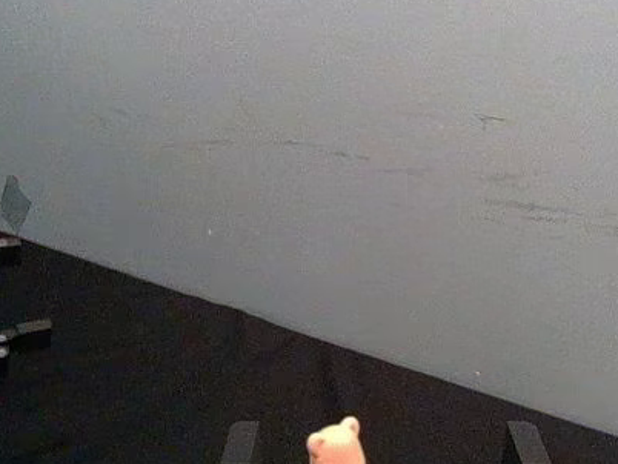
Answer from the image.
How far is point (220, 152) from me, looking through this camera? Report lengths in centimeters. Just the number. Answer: 58
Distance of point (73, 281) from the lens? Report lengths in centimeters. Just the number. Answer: 69
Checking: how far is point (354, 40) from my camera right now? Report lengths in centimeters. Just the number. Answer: 47
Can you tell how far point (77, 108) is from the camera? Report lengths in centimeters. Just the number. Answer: 68
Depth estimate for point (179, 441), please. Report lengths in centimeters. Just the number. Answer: 43
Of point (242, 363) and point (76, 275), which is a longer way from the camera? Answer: point (76, 275)
